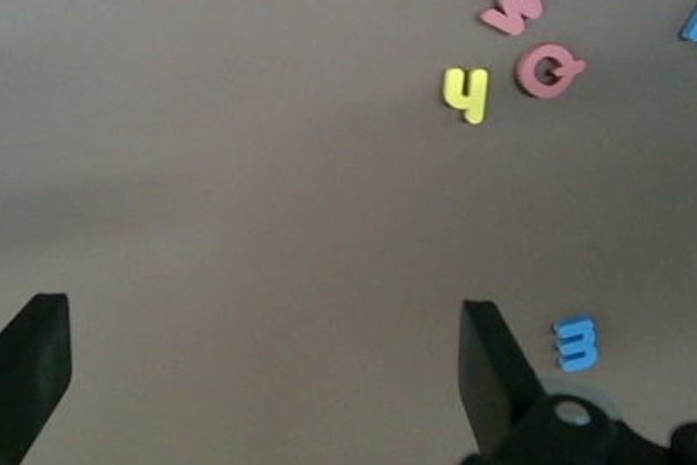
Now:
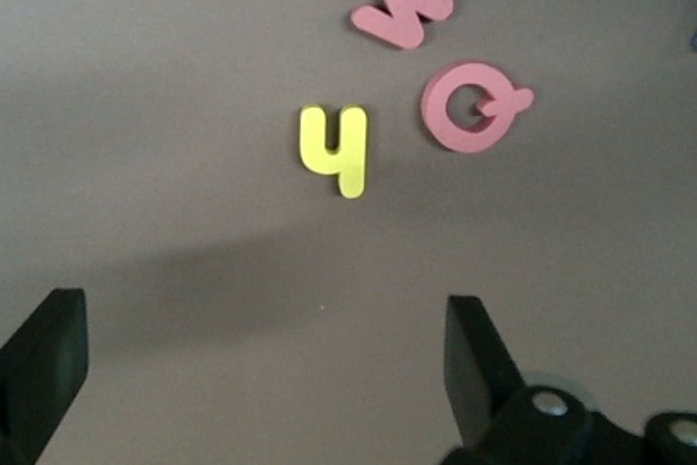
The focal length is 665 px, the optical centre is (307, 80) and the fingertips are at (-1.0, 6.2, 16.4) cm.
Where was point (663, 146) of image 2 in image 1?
[659, 97]
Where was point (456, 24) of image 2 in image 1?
[543, 20]
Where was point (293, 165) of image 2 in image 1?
[439, 103]
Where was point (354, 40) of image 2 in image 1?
[481, 29]
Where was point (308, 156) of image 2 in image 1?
[449, 98]
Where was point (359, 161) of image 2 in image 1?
[481, 101]
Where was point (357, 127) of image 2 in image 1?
[481, 81]
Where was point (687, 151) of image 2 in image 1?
[673, 100]
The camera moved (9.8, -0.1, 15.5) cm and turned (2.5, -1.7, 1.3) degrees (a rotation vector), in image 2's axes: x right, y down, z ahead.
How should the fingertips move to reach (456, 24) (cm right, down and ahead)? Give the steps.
Same point in image 1: (543, 20)
Lens distortion: small
Without the rotation = (543, 20) rotated by (-2.5, 1.7, -1.3) degrees = (564, 43)
Parallax in x = 564 − 456 = 108 px
Pixels from centre = 564 − 307 = 257 px
Depth = (focal length × move right − pixels from centre × move ahead) ÷ parallax = (665 × 9.8 − 257 × 15.5) ÷ 108 = (6517 − 3983.5) ÷ 108 = 2533.5 ÷ 108 = 23.5 cm
Right of the camera = (x − centre x) × depth ÷ focal length = (456 − 307) × 23.5 ÷ 665 = 5.3 cm
Down from the camera = (y − centre y) × depth ÷ focal length = (24 − 80) × 23.5 ÷ 665 = -2.0 cm
Offset = (right, down, depth) − fingertips = (5.3, -2.0, 23.5) − (-1.0, 6.2, 16.4) = (6.3, -8.2, 7.1) cm
Is that point where the fingertips would close? no
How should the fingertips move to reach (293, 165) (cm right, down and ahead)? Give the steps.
Same point in image 1: (439, 103)
Lens distortion: small
Without the rotation = (439, 103) rotated by (-2.5, 1.7, -1.3) degrees = (461, 129)
Parallax in x = 461 − 293 = 168 px
Pixels from centre = 461 − 307 = 154 px
Depth = (focal length × move right − pixels from centre × move ahead) ÷ parallax = (665 × 9.8 − 154 × 15.5) ÷ 168 = (6517 − 2387) ÷ 168 = 4130 ÷ 168 = 24.6 cm
Right of the camera = (x − centre x) × depth ÷ focal length = (293 − 307) × 24.6 ÷ 665 = -0.5 cm
Down from the camera = (y − centre y) × depth ÷ focal length = (165 − 80) × 24.6 ÷ 665 = 3.1 cm
Offset = (right, down, depth) − fingertips = (-0.5, 3.1, 24.6) − (-1.0, 6.2, 16.4) = (0.5, -3.1, 8.2) cm
Is that point where the fingertips would close? no
